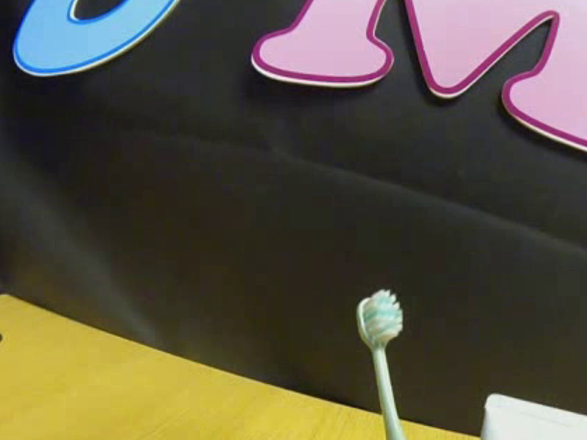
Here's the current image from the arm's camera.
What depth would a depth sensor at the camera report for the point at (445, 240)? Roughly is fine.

37 cm

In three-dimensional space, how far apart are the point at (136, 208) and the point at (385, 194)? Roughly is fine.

26 cm

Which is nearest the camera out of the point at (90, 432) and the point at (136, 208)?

the point at (90, 432)

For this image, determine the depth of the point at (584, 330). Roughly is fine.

33 cm

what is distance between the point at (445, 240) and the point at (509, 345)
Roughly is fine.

13 cm

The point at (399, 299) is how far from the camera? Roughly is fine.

39 cm

